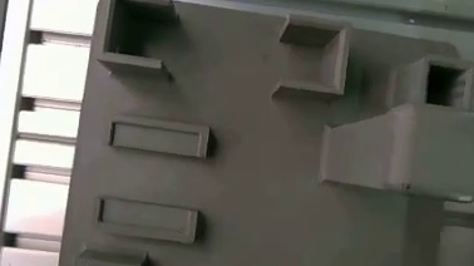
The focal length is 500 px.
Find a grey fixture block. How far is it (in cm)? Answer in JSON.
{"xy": [132, 132], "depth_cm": 27.4}
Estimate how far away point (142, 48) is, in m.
0.285
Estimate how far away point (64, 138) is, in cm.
29.0
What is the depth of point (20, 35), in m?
0.289
